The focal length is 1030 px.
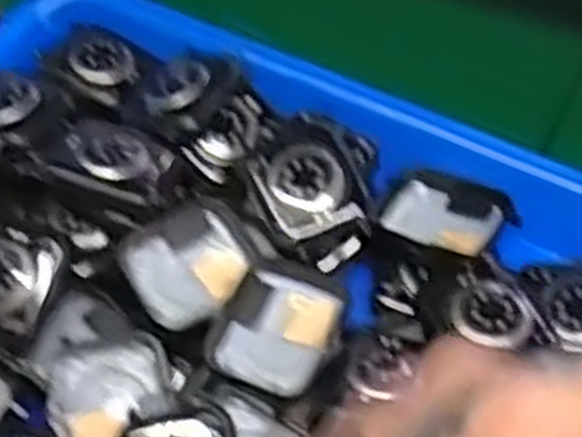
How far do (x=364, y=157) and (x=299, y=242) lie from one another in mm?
42

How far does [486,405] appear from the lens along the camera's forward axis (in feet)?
0.594

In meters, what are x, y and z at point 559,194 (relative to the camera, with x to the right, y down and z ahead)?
(0.092, -0.008, 0.357)

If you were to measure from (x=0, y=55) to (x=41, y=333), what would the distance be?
12.6 cm

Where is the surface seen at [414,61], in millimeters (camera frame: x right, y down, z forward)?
(134, -172, 1122)

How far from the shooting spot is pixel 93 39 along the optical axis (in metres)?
0.402

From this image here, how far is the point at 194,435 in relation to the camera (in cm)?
30.1

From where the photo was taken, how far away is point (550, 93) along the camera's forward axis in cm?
110.4

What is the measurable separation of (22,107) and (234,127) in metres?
0.078

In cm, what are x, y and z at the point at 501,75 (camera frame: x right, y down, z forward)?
(22.7, -15.5, 111.5)

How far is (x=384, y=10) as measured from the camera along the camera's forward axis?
110.7 centimetres

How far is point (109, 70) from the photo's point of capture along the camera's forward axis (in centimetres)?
39.3

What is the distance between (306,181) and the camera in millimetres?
341

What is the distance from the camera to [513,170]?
1.190 feet

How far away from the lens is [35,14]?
0.407 meters

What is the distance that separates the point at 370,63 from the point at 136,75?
0.752 meters
